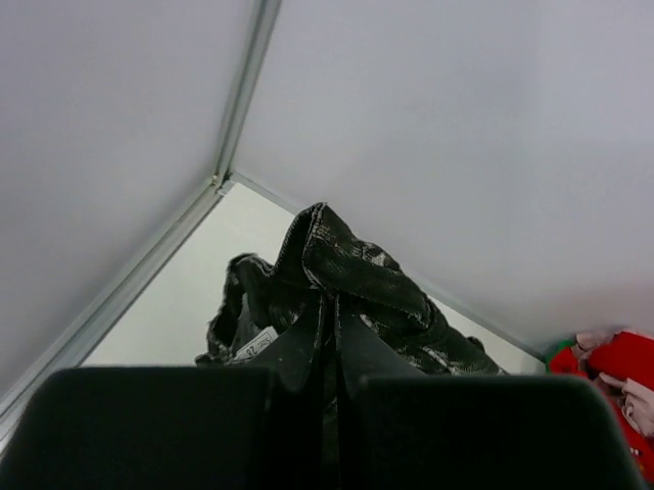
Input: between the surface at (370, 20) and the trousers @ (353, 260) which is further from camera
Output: the surface at (370, 20)
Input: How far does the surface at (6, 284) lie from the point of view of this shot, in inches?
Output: 15 in
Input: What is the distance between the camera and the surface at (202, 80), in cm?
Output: 55 cm
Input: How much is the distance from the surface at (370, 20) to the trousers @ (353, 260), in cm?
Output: 53 cm
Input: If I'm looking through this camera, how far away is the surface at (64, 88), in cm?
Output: 31 cm
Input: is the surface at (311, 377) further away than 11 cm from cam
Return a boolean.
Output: false
